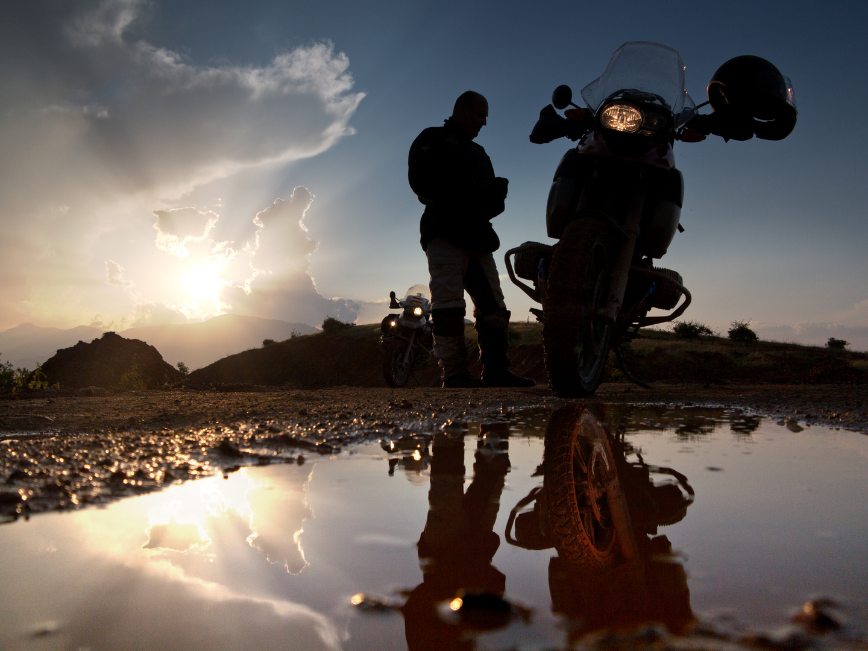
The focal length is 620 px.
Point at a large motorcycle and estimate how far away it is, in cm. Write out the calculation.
Position in the image: (627, 198)
Opposite edges: (550, 380), (737, 57)
Apparent size = √((737 − 550)² + (380 − 57)²) = 373 px
Actual size ≈ 154.2 cm
Depth = focal length × actual size ÷ apparent size = 620 × 154.2 ÷ 373 = 256.3 cm
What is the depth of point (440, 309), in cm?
332.7
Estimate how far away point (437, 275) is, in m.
3.306
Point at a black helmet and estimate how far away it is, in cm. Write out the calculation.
Position in the image: (753, 97)
Opposite edges: (717, 69), (792, 128)
Apparent size = √((792 − 717)² + (128 − 69)²) = 95 px
Actual size ≈ 38.8 cm
Depth = focal length × actual size ÷ apparent size = 620 × 38.8 ÷ 95 = 253.2 cm
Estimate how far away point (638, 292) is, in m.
2.831
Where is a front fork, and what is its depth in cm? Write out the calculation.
Position in the image: (622, 257)
Opposite edges: (610, 325), (638, 189)
Apparent size = √((638 − 610)² + (325 − 189)²) = 139 px
Actual size ≈ 56.4 cm
Depth = focal length × actual size ÷ apparent size = 620 × 56.4 ÷ 139 = 251.6 cm
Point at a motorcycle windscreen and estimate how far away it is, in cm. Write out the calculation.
Position in the image: (644, 77)
Opposite edges: (585, 86), (683, 82)
Apparent size = √((683 − 585)² + (86 − 82)²) = 98 px
Actual size ≈ 40.7 cm
Depth = focal length × actual size ÷ apparent size = 620 × 40.7 ÷ 98 = 257.5 cm
